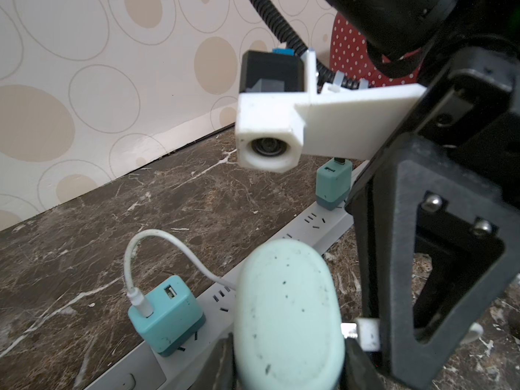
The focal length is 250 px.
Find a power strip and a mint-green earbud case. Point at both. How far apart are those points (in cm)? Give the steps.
Power strip: pixel (119, 383), depth ≈ 18.3 cm
Mint-green earbud case: pixel (288, 310), depth ≈ 8.5 cm
Difference in the image plane ≈ 15.2 cm
Depth difference = 18.3 - 8.5 = 9.8 cm
Total distance = √(difference in the image plane² + depth difference²) = √(15.2² + 9.8²) = 18.1 cm
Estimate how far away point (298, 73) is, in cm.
12.1
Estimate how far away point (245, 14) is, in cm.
52.9
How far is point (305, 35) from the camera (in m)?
0.65
